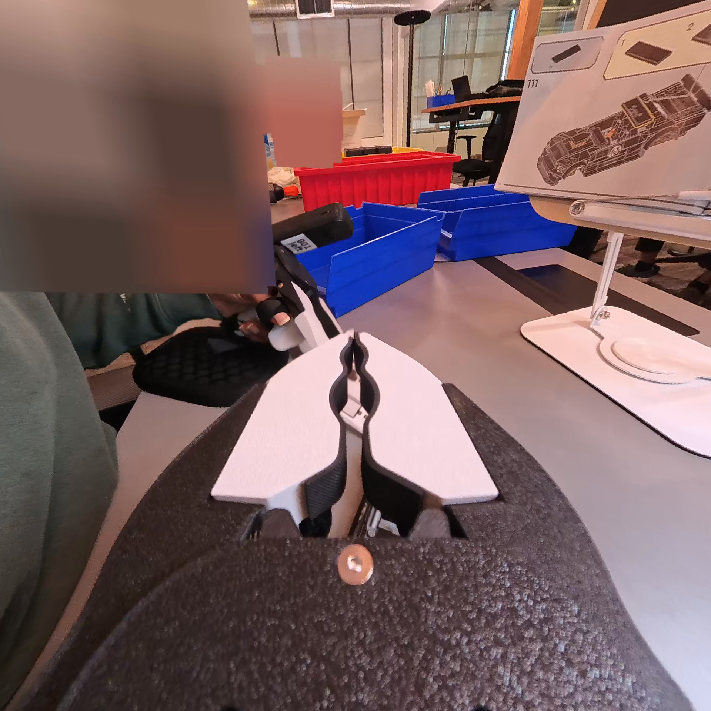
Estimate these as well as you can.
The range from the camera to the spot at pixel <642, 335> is 36.9 centimetres.
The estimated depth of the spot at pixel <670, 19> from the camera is 22.2 centimetres.
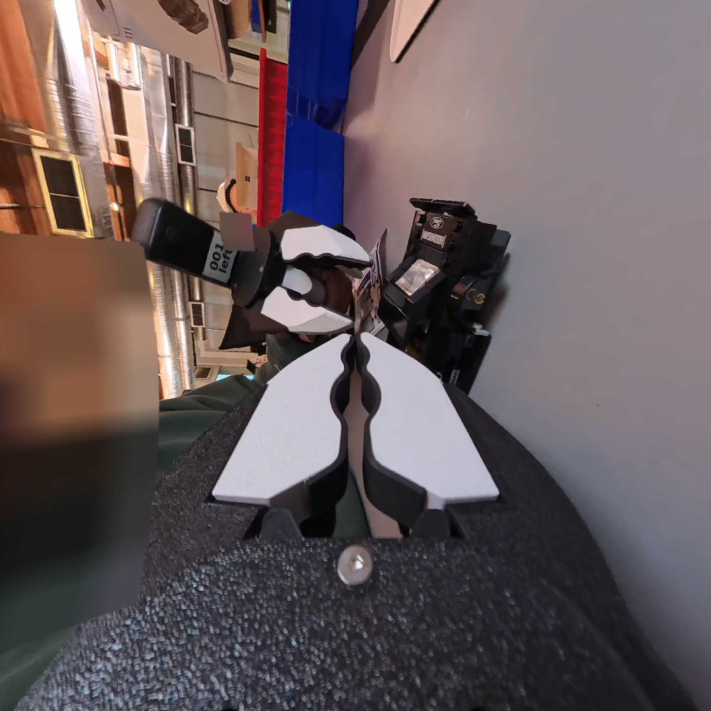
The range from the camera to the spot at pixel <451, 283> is 13.8 centimetres.
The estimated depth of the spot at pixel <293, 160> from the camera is 48.7 centimetres.
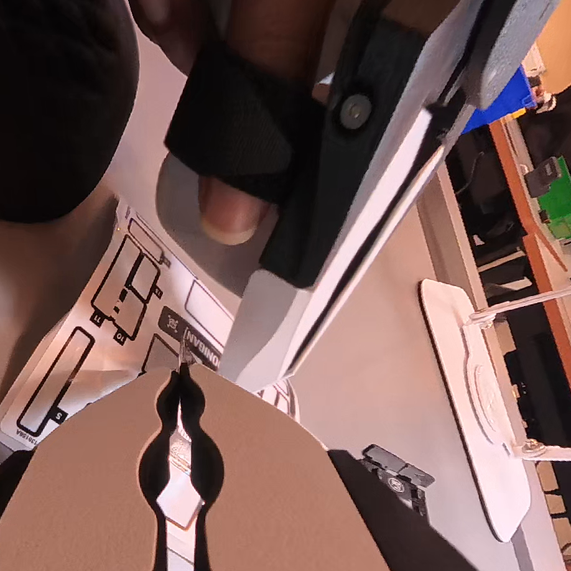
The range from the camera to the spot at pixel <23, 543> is 6.3 centimetres.
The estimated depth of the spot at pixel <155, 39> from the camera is 13.6 centimetres.
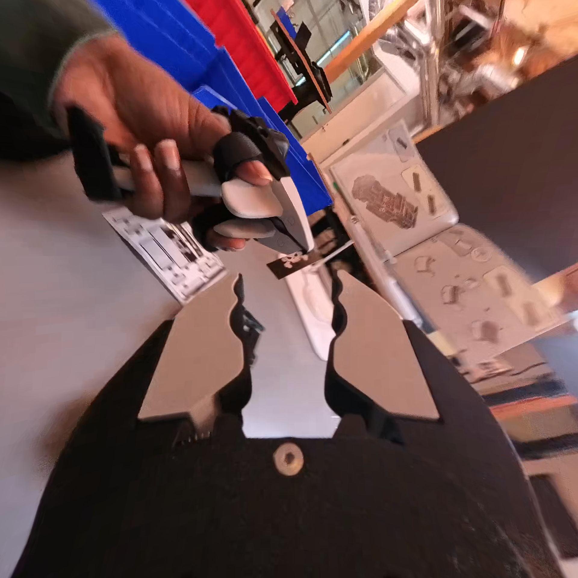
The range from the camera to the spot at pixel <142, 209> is 16.9 centimetres.
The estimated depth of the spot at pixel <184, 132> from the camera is 16.3 centimetres.
